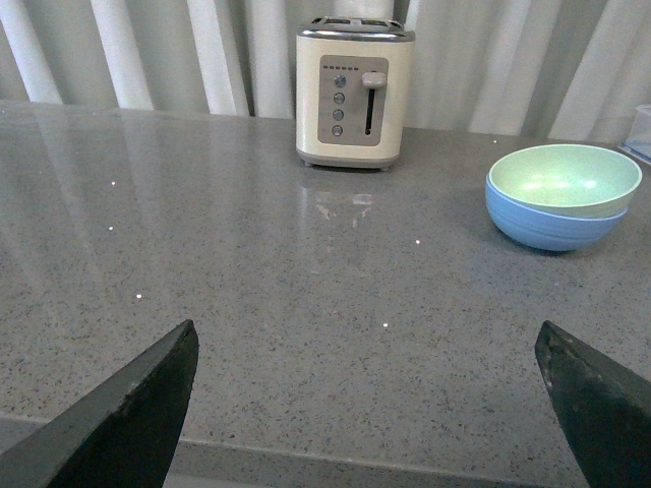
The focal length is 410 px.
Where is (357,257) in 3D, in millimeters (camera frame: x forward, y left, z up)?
(403, -32, -8)

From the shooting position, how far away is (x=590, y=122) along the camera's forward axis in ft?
2.434

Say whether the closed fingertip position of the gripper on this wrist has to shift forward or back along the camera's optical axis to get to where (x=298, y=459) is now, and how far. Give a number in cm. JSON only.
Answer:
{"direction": "forward", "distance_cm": 12.9}

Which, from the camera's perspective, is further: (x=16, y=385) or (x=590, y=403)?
(x=16, y=385)

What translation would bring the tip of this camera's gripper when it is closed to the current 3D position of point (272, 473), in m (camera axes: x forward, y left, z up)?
(0.132, 0.040, -0.108)

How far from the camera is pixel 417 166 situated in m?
0.618

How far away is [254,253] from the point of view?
402 mm

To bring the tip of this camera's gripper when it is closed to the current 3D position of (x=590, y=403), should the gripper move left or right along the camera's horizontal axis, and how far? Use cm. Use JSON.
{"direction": "right", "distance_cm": 4.5}

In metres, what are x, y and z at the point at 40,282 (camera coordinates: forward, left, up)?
(0.352, 0.250, -0.028)

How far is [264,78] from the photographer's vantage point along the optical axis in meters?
0.758

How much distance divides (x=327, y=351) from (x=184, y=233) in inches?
8.72

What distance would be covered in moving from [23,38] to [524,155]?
0.893 metres

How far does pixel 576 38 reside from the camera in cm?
69.4

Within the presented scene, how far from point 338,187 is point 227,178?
153mm

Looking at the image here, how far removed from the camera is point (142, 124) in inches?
29.51

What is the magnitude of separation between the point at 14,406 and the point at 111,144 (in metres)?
0.511

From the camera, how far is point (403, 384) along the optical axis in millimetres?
274

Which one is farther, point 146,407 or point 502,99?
point 502,99

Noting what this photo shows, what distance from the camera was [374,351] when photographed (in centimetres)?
29.8

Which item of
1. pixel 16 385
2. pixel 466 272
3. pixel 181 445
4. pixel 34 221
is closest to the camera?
pixel 181 445

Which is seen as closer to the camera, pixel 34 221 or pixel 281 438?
pixel 281 438

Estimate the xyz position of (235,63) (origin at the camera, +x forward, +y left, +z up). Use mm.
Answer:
(764, 169, 353)

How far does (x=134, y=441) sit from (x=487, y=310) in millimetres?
320

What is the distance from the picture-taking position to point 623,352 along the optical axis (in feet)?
1.005

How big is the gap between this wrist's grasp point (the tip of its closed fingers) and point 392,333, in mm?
222

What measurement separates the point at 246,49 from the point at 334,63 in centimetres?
33.5

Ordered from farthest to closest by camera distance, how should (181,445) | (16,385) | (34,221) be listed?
(34,221) → (16,385) → (181,445)
